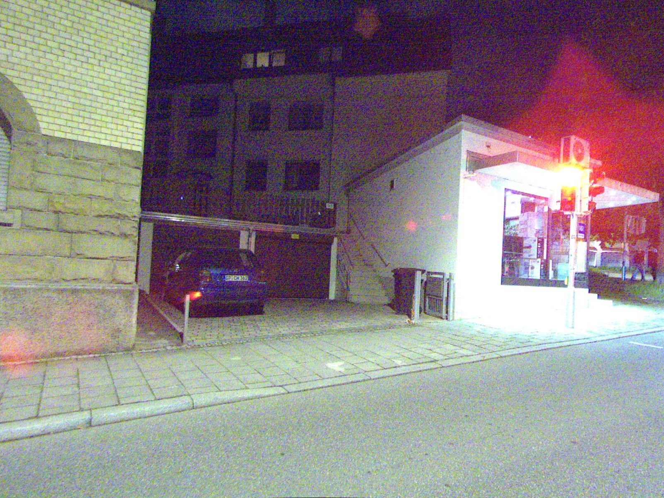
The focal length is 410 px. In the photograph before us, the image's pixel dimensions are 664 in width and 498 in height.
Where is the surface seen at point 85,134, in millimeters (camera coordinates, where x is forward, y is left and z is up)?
(5212, 3192, 1428)

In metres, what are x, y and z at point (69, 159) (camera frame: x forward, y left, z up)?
(5.18, 3.38, 1.10)

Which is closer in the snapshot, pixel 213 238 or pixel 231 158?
pixel 213 238

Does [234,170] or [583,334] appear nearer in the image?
[583,334]

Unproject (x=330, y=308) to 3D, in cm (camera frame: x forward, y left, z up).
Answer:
(975, 5, -137)

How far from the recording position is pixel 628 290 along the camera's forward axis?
15801mm

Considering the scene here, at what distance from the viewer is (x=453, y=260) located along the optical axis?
903 centimetres

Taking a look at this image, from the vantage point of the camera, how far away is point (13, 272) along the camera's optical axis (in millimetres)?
4865

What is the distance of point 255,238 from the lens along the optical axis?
1284 centimetres

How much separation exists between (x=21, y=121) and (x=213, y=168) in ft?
47.3

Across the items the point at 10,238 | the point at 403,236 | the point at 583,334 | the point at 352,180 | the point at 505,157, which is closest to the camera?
the point at 10,238

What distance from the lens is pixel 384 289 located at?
41.1 ft

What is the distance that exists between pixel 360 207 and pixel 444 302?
661cm

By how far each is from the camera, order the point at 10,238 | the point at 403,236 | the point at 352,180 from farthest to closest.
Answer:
the point at 352,180 → the point at 403,236 → the point at 10,238

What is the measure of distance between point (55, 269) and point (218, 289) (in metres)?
3.16

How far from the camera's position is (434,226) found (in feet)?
32.3

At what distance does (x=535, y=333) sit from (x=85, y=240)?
24.4 feet

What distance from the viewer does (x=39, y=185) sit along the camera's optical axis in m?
5.00

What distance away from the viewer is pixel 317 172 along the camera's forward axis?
18277 mm

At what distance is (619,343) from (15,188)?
31.1 ft

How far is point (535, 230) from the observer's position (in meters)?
11.1

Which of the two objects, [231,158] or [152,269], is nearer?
[152,269]

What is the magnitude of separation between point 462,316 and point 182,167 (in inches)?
600
